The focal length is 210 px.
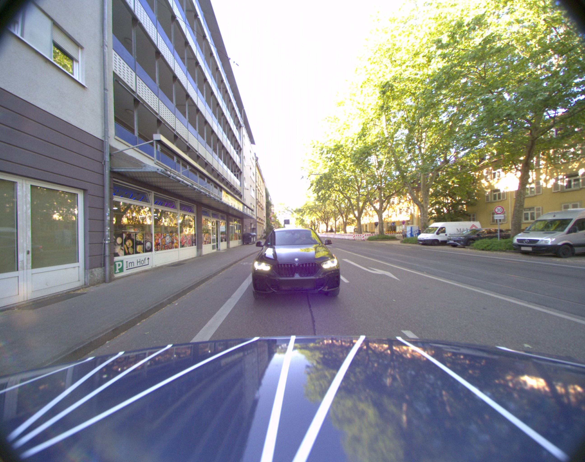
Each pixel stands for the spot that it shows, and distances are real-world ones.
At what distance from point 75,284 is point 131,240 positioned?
2.09 metres

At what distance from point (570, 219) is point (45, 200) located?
69.7ft

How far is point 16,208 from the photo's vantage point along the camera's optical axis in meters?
3.90

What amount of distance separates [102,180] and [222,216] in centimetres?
1184

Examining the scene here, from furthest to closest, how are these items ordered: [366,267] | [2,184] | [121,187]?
[366,267], [121,187], [2,184]

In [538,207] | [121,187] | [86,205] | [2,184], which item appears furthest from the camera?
[538,207]

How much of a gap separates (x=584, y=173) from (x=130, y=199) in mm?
35429

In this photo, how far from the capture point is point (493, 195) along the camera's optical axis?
90.8ft

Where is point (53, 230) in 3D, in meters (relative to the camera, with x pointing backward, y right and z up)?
(-4.58, -5.36, 0.05)

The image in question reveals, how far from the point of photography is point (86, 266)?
16.9 feet

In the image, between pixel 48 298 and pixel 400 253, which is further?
pixel 400 253

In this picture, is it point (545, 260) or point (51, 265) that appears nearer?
point (51, 265)

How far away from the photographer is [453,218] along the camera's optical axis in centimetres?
2964

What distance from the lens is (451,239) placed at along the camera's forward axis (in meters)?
18.1

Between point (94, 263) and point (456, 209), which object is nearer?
point (94, 263)

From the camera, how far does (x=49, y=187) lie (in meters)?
4.36

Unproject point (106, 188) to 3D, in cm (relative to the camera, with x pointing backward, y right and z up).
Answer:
(-571, -521, 124)

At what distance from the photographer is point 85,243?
5.12m

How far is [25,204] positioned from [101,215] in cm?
147

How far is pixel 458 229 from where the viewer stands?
20045 mm

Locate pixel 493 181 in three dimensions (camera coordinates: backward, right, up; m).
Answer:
(-27.44, 26.66, 6.97)

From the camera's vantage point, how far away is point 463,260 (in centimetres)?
1069

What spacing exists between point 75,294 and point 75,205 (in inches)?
84.7
